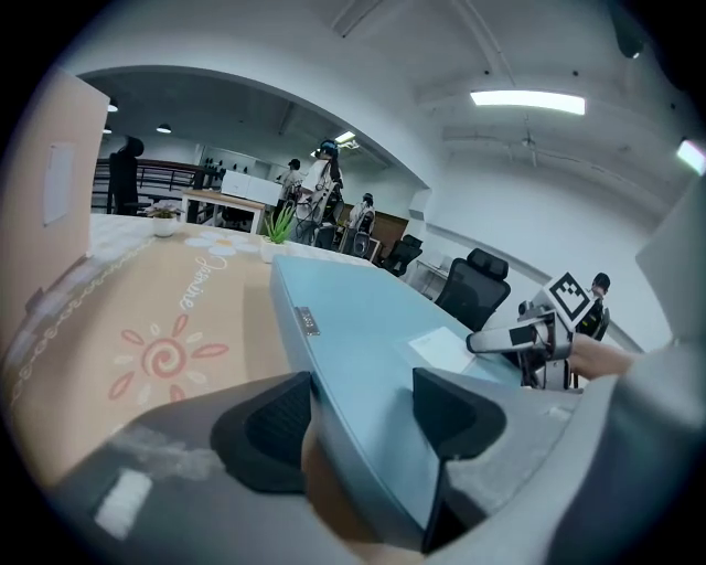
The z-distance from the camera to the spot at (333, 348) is 0.10 m.
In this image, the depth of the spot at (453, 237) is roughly 2.63 m.
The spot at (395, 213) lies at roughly 3.64 m from the camera.
